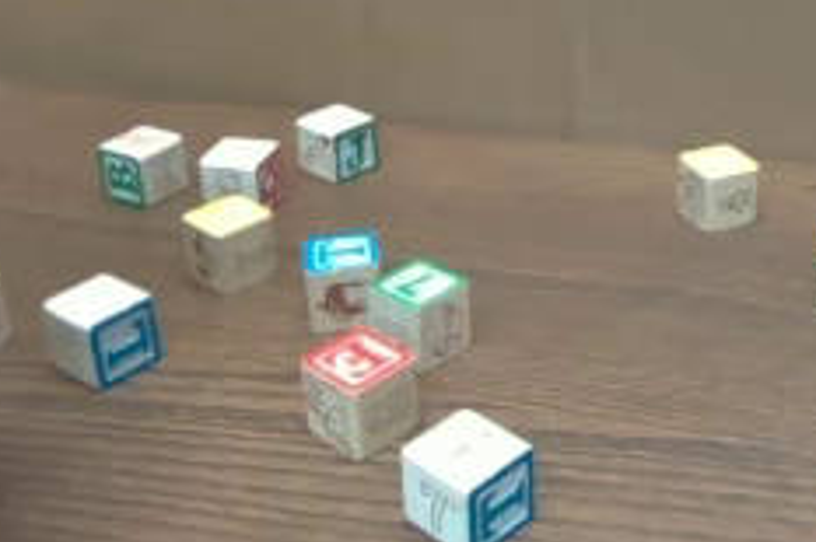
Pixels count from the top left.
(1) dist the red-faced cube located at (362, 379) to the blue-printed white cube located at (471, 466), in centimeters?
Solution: 6.1 centimeters
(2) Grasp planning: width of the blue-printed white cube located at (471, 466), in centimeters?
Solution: 4.2 centimeters
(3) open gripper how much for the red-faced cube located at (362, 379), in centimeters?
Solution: 3.7 centimeters
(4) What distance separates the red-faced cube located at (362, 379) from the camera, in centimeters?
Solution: 39.2 centimeters
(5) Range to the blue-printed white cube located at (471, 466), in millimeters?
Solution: 350 millimeters
